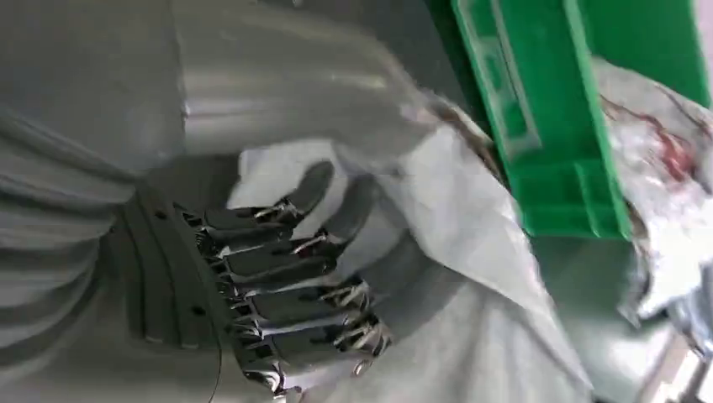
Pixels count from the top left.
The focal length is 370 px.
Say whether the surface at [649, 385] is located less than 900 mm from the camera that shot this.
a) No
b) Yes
b) Yes
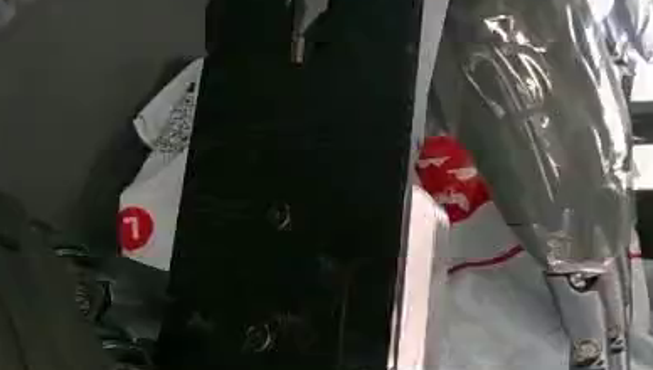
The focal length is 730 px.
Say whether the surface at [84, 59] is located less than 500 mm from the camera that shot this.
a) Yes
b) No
a) Yes
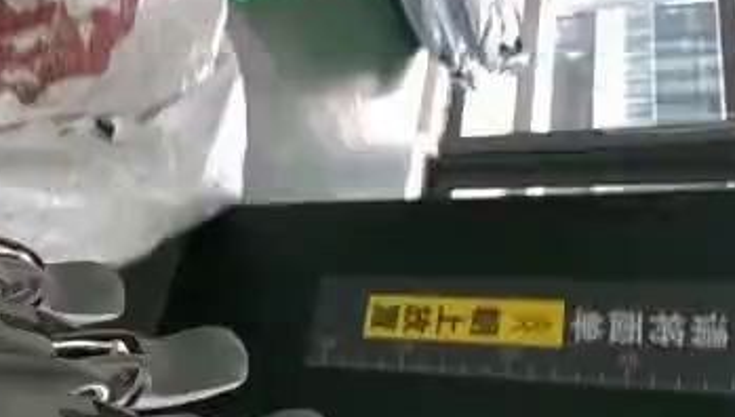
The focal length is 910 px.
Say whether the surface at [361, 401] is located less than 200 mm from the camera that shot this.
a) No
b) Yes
a) No
